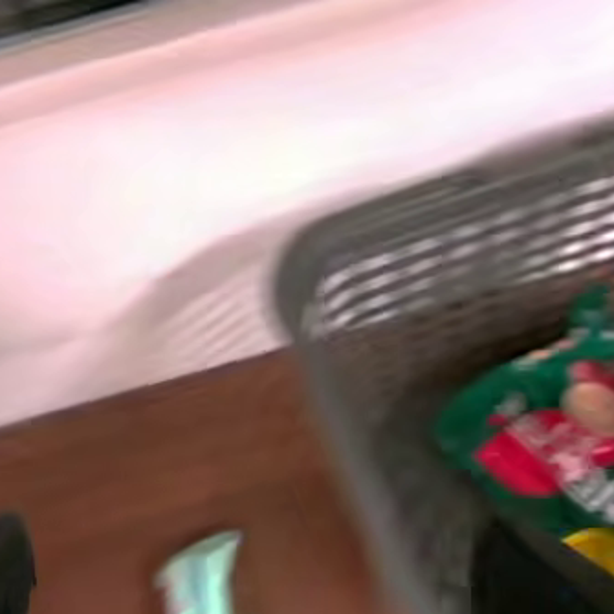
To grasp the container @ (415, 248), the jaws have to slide right.
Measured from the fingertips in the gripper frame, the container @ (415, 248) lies 0.110 m right, 0.068 m down and 0.358 m forward.
